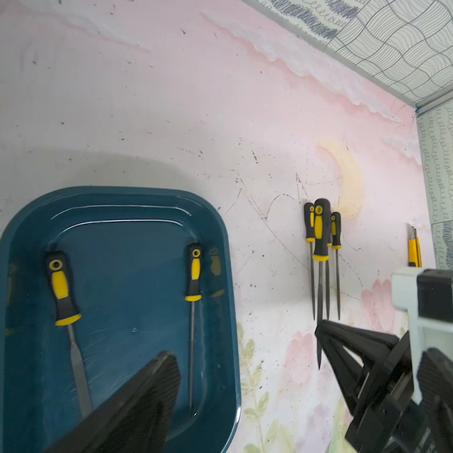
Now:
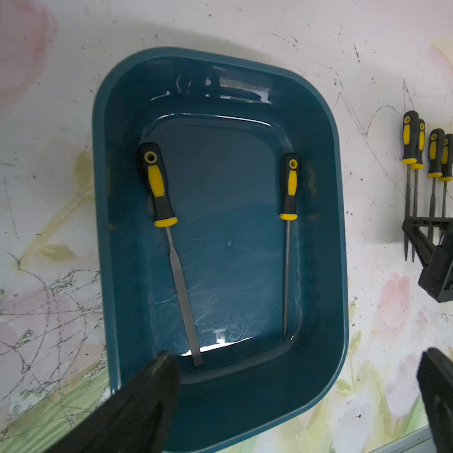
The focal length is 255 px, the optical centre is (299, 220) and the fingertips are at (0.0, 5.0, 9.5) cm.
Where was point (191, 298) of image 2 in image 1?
[91, 389]
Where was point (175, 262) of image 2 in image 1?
[76, 356]
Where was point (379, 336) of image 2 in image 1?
[287, 393]
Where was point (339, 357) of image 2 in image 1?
[231, 428]
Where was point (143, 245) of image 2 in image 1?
[42, 344]
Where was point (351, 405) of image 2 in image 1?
out of view
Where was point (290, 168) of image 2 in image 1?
[193, 257]
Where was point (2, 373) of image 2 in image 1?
out of view
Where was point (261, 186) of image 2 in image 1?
[168, 271]
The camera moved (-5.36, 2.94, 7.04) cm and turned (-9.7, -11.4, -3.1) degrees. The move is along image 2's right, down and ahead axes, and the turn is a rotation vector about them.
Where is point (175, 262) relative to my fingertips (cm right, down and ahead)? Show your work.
Same point in image 1: (76, 356)
Lens distortion: small, but non-square pixels can throw off triangulation
Depth by eye ≈ 21.2 cm
Right of the camera ≈ -10.3 cm
Down from the camera ≈ 3.3 cm
From the fingertips = (right, down, depth) − fingertips = (-10.3, 3.3, 21.2) − (0.0, 5.0, 9.5) = (-10.3, -1.7, 11.7) cm
Is that point where the fingertips would close? no
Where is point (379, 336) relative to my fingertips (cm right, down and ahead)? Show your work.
Same point in image 1: (287, 393)
Lens distortion: small
Without the rotation = (287, 393) rotated by (9.7, 11.4, 3.1) degrees = (329, 337)
Shift in x = 329 − 379 = -50 px
Pixels from centre = 329 − 299 = 30 px
Depth = (focal length × move right − pixels from centre × move ahead) / shift = (255 × (-5.36) − 30 × 7.04) / (-50) = (-1366.8 − 211.2) / (-50) = -1578 / (-50) = 31.6 cm
Right of the camera ≈ 10.0 cm
Down from the camera ≈ 13.4 cm
From the fingertips = (right, down, depth) − fingertips = (10.0, 13.4, 31.6) − (0.0, 5.0, 9.5) = (10.0, 8.4, 22.1) cm
Is that point where the fingertips would close? no
